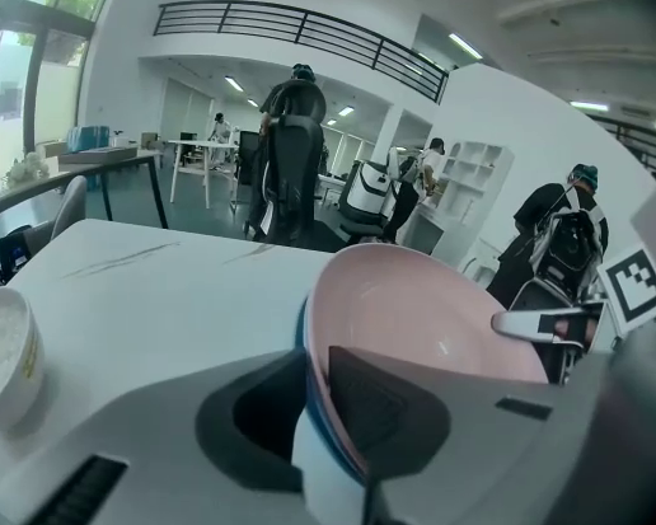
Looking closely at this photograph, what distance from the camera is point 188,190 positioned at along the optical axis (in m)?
2.375

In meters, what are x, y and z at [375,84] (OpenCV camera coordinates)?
(0.928, -3.217, 2.666)

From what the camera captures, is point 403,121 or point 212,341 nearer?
point 212,341

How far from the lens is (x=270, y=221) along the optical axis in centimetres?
84.6

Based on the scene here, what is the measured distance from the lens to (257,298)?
0.634 feet

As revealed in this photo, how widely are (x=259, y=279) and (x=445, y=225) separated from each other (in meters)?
2.480

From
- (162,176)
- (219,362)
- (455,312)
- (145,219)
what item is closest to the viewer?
(219,362)

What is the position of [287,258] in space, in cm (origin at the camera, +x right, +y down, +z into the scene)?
(-5.8, -0.5, 27.4)

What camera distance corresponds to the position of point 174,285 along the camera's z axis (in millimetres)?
161

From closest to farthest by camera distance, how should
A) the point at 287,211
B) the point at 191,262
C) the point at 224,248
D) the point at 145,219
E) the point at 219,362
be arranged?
the point at 219,362 → the point at 191,262 → the point at 224,248 → the point at 287,211 → the point at 145,219

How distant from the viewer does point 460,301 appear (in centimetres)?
16.1

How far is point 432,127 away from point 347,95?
1.861 meters

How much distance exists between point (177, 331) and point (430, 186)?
2.535 meters

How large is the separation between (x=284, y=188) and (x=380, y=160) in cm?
335.2

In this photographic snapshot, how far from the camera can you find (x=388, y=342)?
146 millimetres

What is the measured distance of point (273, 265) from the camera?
0.250m

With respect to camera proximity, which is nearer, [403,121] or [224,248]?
[224,248]

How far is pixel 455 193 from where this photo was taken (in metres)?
2.428

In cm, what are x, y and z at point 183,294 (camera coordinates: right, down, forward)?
(-14.1, 3.3, 15.8)

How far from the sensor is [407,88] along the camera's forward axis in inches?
107.00

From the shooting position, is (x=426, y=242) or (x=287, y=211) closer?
(x=287, y=211)

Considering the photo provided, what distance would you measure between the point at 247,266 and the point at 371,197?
317.2 centimetres

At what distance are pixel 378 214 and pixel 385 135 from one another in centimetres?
160.0
